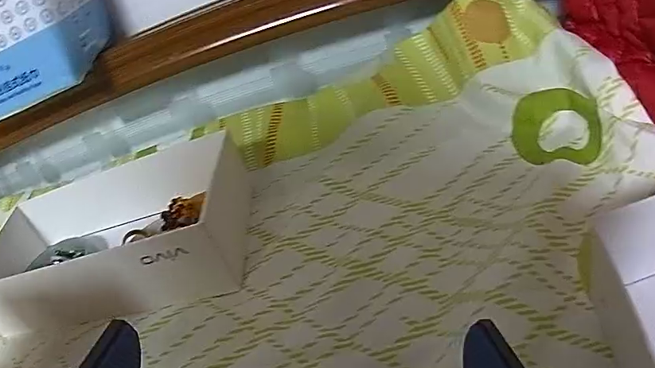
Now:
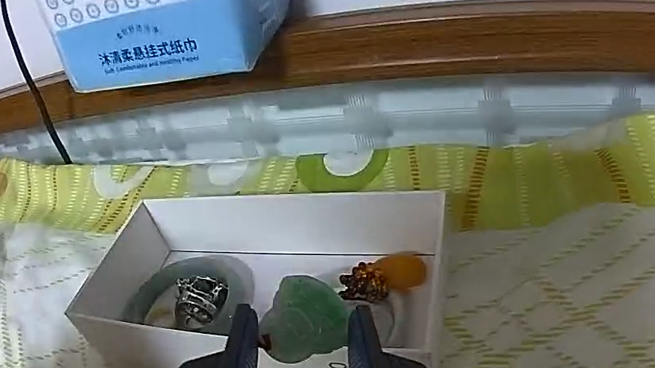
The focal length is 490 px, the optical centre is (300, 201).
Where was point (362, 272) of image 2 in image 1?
[175, 205]
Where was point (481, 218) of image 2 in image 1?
[278, 154]
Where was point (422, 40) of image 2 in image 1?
[207, 29]
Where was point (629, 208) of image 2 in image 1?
[400, 109]
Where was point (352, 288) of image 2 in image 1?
[170, 221]
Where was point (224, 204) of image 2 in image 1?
[75, 188]
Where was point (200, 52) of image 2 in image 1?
[41, 77]
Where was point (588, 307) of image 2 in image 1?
[368, 188]
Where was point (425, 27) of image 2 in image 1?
[207, 18]
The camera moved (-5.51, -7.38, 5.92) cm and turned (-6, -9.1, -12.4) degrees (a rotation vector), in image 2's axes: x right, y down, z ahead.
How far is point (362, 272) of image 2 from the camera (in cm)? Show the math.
Match in image 1: (175, 205)
Lens distortion: small
With the camera's turn undone = (175, 205) rotated by (6, 9.1, 12.4) degrees = (262, 136)
Parallax in y = 136 - 272 = -136 px
Pixels from centre = 136 - 201 = -65 px
Depth = (focal length · move down - pixels from centre · move ahead) / parallax = (490 · (-7.38) - (-65) · 5.92) / (-136) = (-3616.2 - (-384.8)) / (-136) = -3231.4 / (-136) = 23.8 cm
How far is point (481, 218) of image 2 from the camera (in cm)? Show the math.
Match in image 1: (278, 154)
Lens distortion: too large to triangulate
Estimated depth ≈ 26.9 cm
